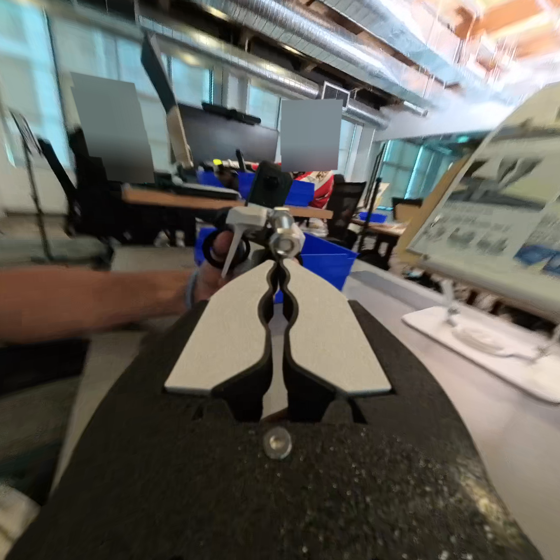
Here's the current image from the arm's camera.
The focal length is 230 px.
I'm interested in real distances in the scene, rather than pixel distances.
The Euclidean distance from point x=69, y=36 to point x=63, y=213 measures 2.46 m.
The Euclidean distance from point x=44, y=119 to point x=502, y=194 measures 5.40 m.
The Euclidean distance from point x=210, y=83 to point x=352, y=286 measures 5.30 m.
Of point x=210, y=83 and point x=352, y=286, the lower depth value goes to point x=352, y=286.
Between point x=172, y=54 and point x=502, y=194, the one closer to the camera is point x=502, y=194.
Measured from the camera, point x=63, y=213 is 3.82 m away.
